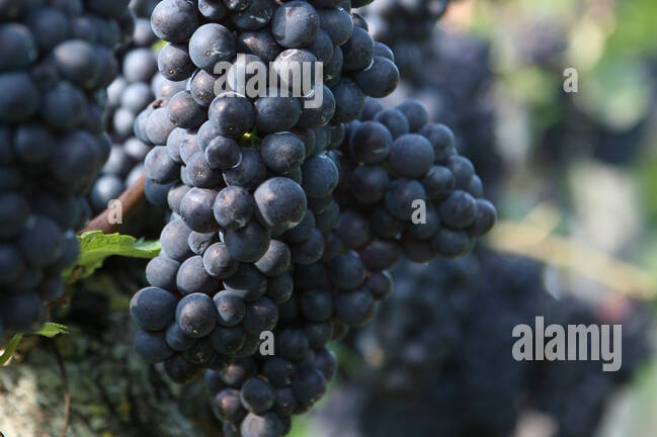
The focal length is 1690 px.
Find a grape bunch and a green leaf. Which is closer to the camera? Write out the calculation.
Grape bunch: at (254, 174), depth ≈ 53.9 cm
Green leaf: at (110, 247), depth ≈ 59.8 cm
Depths: 53.9 < 59.8
Closer to the camera: grape bunch
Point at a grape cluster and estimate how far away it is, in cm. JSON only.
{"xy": [23, 109], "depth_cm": 47.0}
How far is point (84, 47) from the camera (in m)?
0.478
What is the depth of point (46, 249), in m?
0.481
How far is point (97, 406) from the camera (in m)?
0.686
